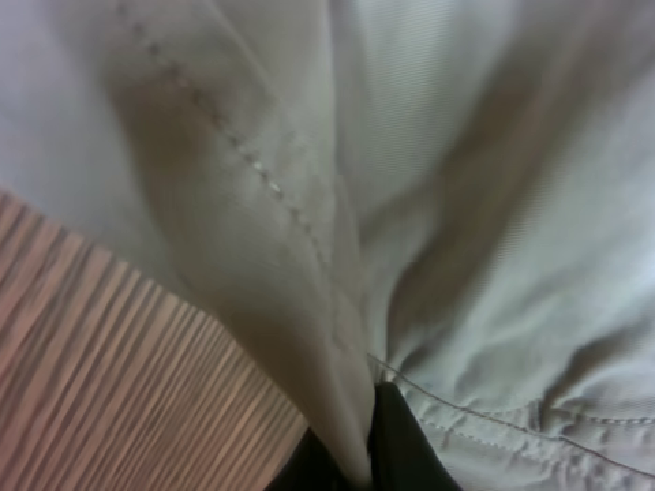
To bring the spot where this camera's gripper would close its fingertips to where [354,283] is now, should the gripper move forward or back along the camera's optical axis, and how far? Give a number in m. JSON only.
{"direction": "forward", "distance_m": 0.055}

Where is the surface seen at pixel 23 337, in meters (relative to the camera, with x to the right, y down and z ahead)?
(-0.094, 0.029, 0.145)

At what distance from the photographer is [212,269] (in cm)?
14.0

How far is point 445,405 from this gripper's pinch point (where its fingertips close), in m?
0.08

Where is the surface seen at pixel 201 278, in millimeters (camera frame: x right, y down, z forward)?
(-39, 10, 142)

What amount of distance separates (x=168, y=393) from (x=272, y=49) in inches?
4.52

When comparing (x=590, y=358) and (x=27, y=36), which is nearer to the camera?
(x=27, y=36)

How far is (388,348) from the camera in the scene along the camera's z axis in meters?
0.15

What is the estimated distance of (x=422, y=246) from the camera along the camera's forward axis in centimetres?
14.8

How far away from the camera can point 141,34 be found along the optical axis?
5.03 inches

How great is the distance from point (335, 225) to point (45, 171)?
8.7cm

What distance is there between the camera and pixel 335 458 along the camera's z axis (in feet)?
0.20

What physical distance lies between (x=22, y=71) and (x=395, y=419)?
0.439ft

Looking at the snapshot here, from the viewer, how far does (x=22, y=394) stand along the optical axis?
0.15m

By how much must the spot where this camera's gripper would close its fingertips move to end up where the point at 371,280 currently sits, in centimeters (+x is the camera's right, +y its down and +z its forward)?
(0.8, -2.3, 5.7)

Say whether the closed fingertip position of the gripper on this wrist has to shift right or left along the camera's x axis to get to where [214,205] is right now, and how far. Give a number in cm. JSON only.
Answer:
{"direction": "left", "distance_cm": 4.1}

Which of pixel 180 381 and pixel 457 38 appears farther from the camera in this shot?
pixel 180 381

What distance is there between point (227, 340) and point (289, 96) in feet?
0.26

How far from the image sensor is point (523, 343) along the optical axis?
0.507 ft

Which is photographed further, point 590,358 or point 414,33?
point 590,358

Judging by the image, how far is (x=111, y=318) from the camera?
145 millimetres

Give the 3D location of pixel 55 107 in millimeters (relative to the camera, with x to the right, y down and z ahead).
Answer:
(-77, -39, 132)

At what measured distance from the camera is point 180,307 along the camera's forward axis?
0.476 feet

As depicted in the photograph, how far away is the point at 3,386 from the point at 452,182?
0.522 ft

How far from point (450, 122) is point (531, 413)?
0.11 metres
